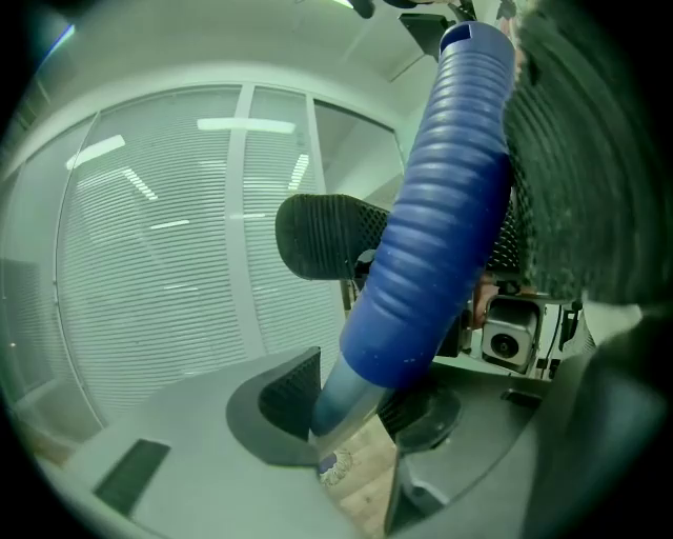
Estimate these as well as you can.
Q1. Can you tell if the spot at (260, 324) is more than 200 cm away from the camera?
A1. No

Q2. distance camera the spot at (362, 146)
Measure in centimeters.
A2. 145.4 cm

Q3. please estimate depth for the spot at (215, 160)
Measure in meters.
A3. 0.600 m

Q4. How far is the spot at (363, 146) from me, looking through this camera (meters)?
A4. 1.452 m

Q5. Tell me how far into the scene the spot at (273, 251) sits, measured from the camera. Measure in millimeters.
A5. 741 mm

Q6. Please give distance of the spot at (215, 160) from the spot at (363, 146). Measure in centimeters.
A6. 145.5 cm

